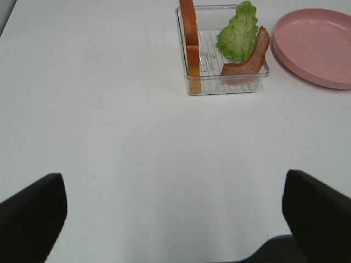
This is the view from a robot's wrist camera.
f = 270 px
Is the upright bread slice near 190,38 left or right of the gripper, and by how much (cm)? right 2.7 cm
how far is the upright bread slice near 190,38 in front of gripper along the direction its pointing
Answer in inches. roughly 11.5 in
